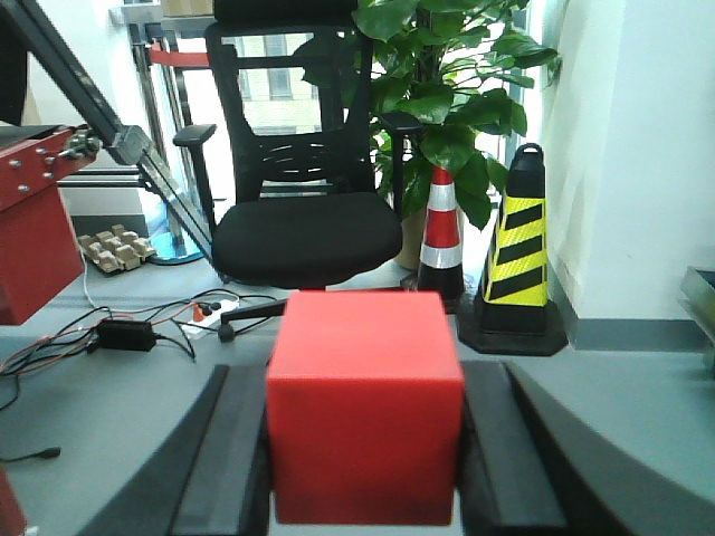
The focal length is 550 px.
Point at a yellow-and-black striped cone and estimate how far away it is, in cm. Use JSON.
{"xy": [509, 317], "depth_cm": 171.4}
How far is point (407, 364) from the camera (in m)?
0.088
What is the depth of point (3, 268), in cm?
114.5
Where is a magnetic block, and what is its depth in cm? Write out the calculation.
Location: (365, 380)
Edges: (267, 408), (461, 408)
Size in pixels = 461 − 267 = 194 px
Physical size ≈ 3.1 cm
Distance = focal length × physical size ÷ size in pixels = 550 × 3.1 ÷ 194 = 8.8 cm
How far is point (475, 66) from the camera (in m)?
1.918
